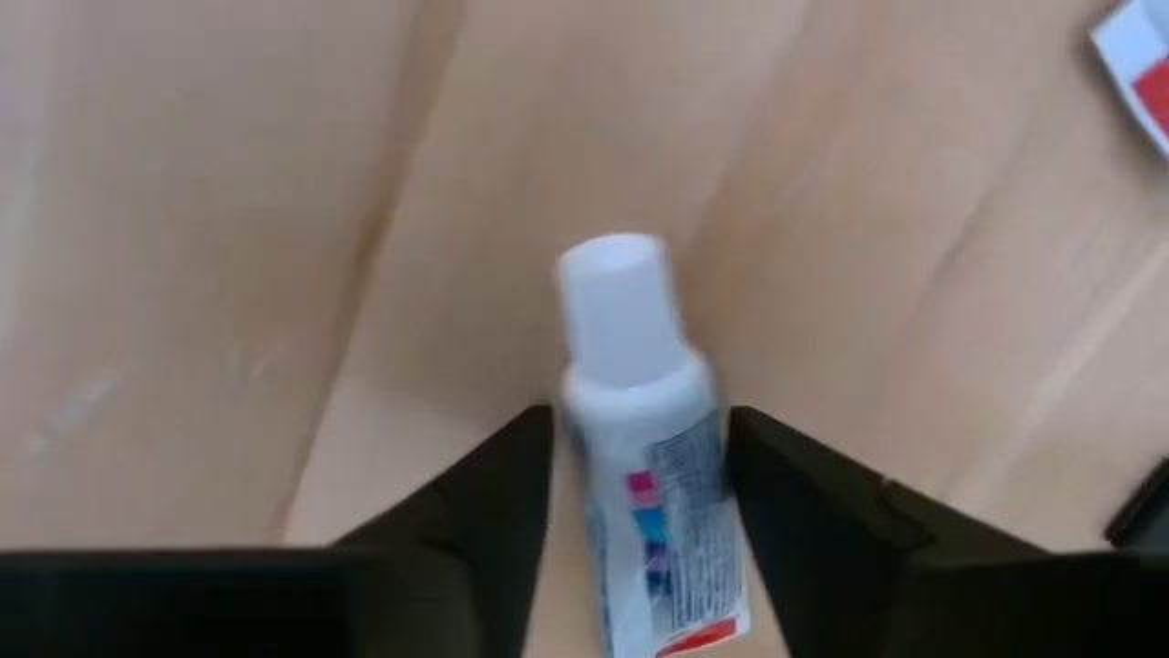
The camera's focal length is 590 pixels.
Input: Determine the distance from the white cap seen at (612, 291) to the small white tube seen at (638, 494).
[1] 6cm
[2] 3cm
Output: 2
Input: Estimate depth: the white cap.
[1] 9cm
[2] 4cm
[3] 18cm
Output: 1
